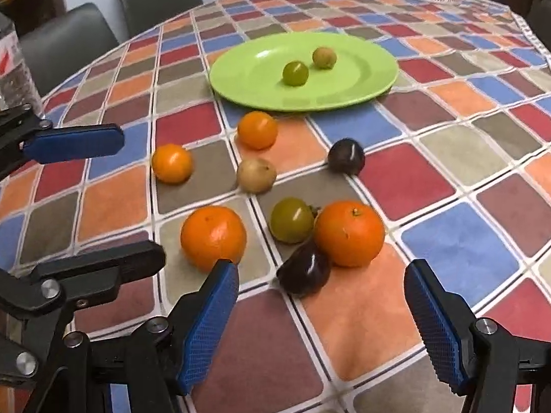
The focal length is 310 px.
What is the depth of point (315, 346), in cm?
14.8
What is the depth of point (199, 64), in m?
0.397
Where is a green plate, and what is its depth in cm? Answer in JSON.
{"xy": [357, 84], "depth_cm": 32.6}
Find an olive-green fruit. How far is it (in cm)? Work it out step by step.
Pixel: (293, 220)
Edges: (285, 244), (297, 197)
Apparent span = √((297 − 285)² + (244 − 197)²) = 49 px
True span ≈ 3.0 cm
Distance = focal length × true span ÷ apparent span = 310 × 3.0 ÷ 49 = 19.0 cm
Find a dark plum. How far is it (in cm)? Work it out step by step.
Pixel: (305, 271)
Edges: (285, 292), (324, 253)
Apparent span = √((324 − 285)² + (292 − 253)²) = 55 px
True span ≈ 3.0 cm
Distance = focal length × true span ÷ apparent span = 310 × 3.0 ÷ 55 = 16.9 cm
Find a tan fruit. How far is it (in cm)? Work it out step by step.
Pixel: (257, 175)
Edges: (236, 176), (276, 176)
Apparent span = 276 − 236 = 40 px
True span ≈ 2.8 cm
Distance = focal length × true span ÷ apparent span = 310 × 2.8 ÷ 40 = 21.7 cm
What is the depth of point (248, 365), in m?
0.138
